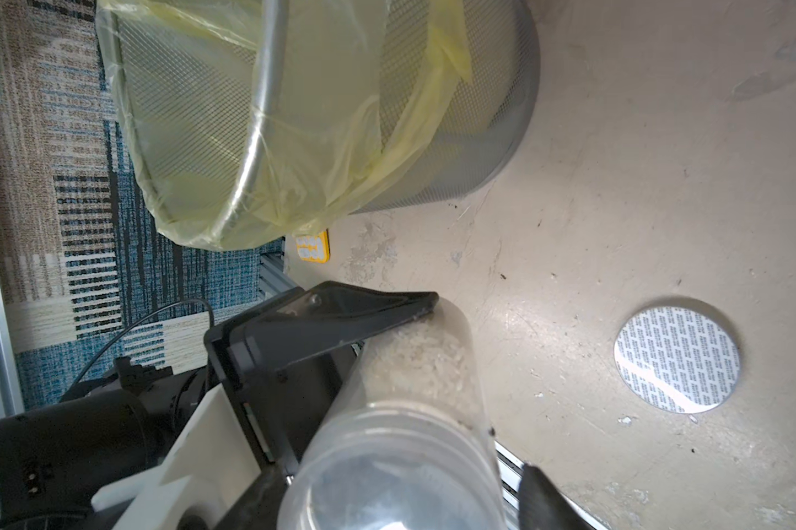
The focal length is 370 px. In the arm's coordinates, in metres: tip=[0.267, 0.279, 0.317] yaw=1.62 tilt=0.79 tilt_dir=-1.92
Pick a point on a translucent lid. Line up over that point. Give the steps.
Translucent lid: pixel (389, 522)
Going straight down, the gripper lands at: (406, 493)
Error right in the image: about 0.004 m
Error up in the image: about 0.000 m
Image right, in the arm's axes = (cos(yaw), sin(yaw)) = (cos(1.62), sin(1.62)) = (-0.049, 0.999)
Image up, in the arm's axes = (-sin(yaw), cos(yaw)) = (-0.999, -0.049)
Move = error right * image right + error up * image up = 0.004 * (-0.049, 0.999) + 0.000 * (-0.999, -0.049) = (0.000, 0.004) m
Goal = tip + move = (0.267, 0.279) + (0.000, 0.004) = (0.267, 0.283) m
Distance to move = sqrt(0.000^2 + 0.004^2) = 0.004 m
Lined up before moving (within 0.02 m)? 0.004 < 0.02, so yes
